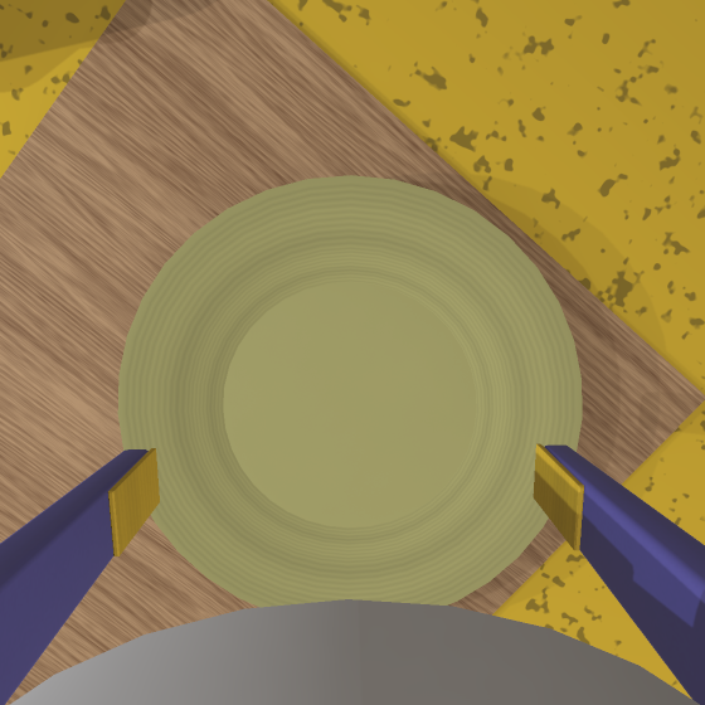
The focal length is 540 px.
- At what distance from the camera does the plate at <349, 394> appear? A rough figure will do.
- 26 centimeters.
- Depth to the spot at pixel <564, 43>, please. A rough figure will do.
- 24 centimeters from the camera.
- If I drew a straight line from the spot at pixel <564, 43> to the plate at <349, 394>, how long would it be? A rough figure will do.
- Somewhere around 18 centimeters.
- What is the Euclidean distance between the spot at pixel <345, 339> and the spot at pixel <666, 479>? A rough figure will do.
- It's about 18 centimeters.
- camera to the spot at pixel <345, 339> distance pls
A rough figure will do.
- Its depth is about 26 centimeters.
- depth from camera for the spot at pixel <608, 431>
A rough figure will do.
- That's 27 centimeters.
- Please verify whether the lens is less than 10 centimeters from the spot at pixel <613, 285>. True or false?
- False.
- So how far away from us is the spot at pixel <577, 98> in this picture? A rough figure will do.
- Around 24 centimeters.
